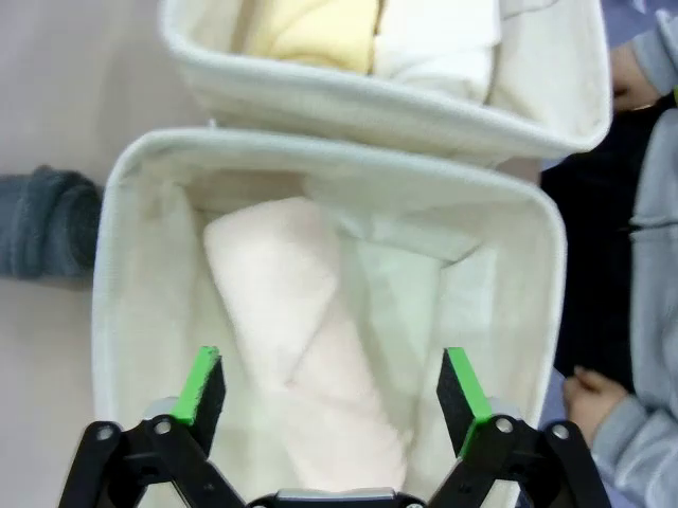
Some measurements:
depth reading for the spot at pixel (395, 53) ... 0.215 m.
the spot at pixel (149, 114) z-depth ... 0.256 m.
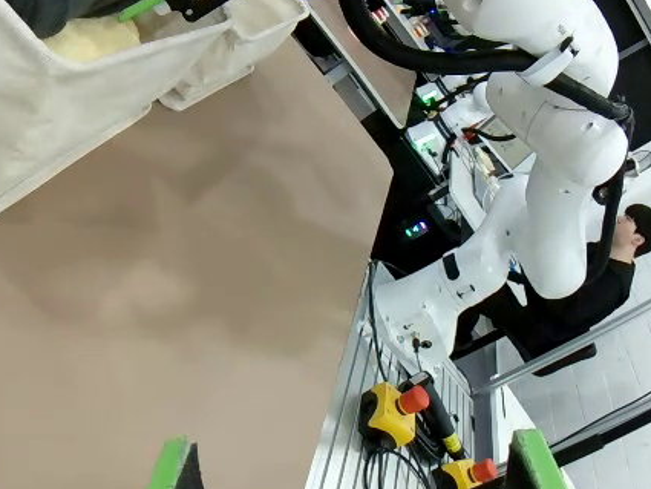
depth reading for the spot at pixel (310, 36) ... 2.213 m.
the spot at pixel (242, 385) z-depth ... 0.448 m.
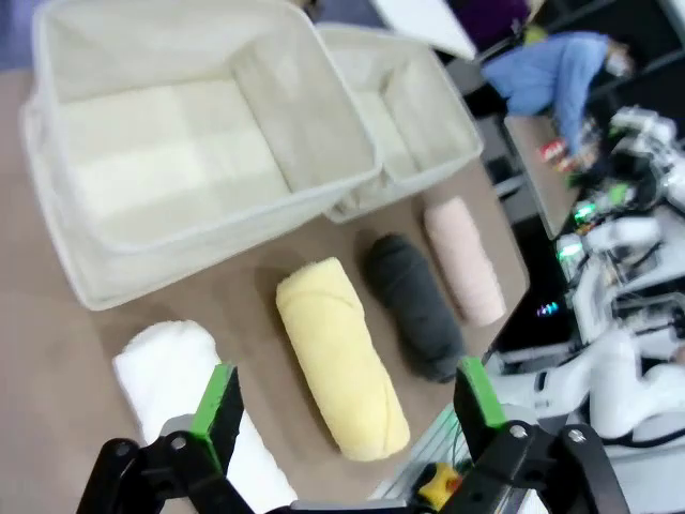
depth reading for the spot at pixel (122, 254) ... 0.194 m.
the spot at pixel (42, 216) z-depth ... 0.267 m.
